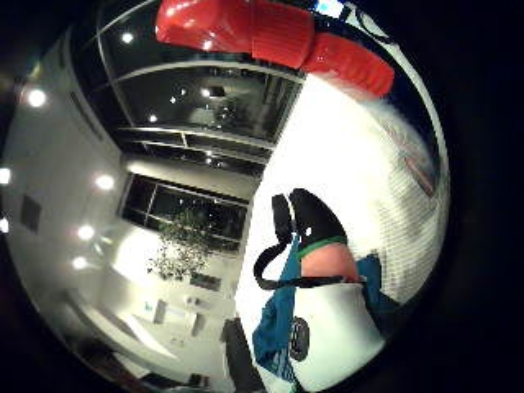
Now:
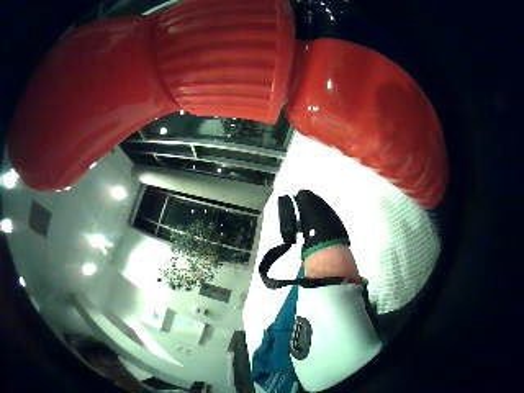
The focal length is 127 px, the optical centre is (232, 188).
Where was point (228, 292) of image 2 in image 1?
[218, 280]
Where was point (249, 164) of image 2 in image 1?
[239, 154]
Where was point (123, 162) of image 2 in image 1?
[111, 151]
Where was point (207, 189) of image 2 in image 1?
[195, 178]
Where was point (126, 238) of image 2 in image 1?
[115, 229]
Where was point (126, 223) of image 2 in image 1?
[115, 214]
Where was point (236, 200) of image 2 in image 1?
[225, 190]
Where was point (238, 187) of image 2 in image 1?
[227, 177]
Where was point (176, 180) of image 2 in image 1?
[164, 169]
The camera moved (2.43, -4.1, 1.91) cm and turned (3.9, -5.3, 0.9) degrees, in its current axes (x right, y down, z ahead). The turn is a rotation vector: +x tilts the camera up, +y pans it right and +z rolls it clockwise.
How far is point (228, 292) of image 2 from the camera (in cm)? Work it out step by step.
Same point in image 1: (218, 280)
Lens distortion: too large to triangulate
Estimated depth ≈ 248.9 cm
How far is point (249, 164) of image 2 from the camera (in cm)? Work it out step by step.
Same point in image 1: (239, 154)
Lens distortion: small
With the camera's turn undone = (239, 154) rotated by (-3.9, 5.3, -0.9) degrees = (250, 163)
Parallax in x = 250 − 249 = 1 px, too small to triangulate
Estimated depth ≈ 264.4 cm
